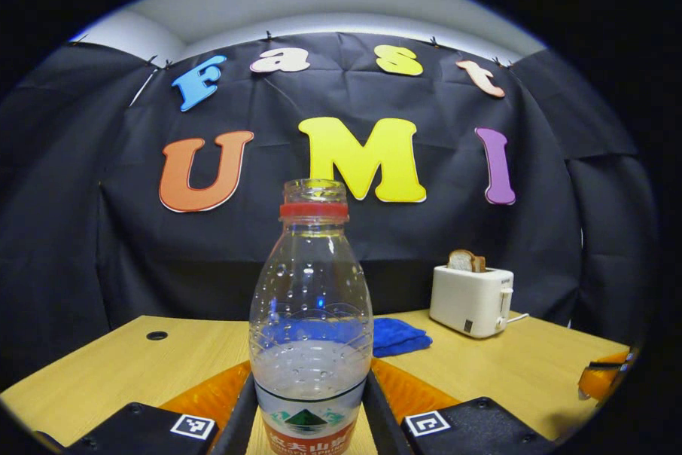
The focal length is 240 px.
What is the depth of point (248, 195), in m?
0.577
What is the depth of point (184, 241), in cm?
57.4
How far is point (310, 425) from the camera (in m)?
0.089
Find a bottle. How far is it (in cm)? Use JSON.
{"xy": [312, 319], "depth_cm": 9.0}
